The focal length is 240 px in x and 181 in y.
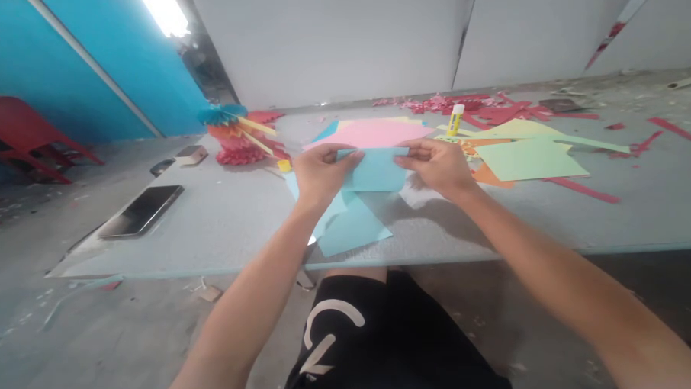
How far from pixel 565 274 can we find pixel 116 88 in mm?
4201

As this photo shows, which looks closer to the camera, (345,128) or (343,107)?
(345,128)

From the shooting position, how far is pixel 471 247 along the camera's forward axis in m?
0.328

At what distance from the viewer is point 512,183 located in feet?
1.429

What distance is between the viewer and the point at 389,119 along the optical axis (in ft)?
2.525

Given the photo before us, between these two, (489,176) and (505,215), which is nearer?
(505,215)

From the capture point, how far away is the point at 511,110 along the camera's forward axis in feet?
2.401

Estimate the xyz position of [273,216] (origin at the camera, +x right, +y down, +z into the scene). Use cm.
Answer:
(-12.5, 5.1, 42.1)

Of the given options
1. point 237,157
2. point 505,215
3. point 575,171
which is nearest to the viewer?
point 505,215

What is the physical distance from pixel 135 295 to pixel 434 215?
5.290 feet

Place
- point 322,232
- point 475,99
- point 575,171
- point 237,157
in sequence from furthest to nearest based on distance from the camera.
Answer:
point 475,99, point 237,157, point 575,171, point 322,232

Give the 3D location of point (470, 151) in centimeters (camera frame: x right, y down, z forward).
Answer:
(27.5, -12.5, 53.8)

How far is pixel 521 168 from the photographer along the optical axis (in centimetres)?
46.1

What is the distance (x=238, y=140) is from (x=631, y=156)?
2.668 feet

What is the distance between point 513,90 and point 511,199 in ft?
2.613

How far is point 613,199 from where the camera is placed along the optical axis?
1.258 feet

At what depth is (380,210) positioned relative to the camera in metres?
0.406

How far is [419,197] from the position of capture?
0.428m

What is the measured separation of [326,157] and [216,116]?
1.233 feet

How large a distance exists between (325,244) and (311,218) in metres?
0.072

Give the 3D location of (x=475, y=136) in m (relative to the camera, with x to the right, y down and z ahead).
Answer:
(0.317, -0.190, 0.600)

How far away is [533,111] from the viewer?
0.705m
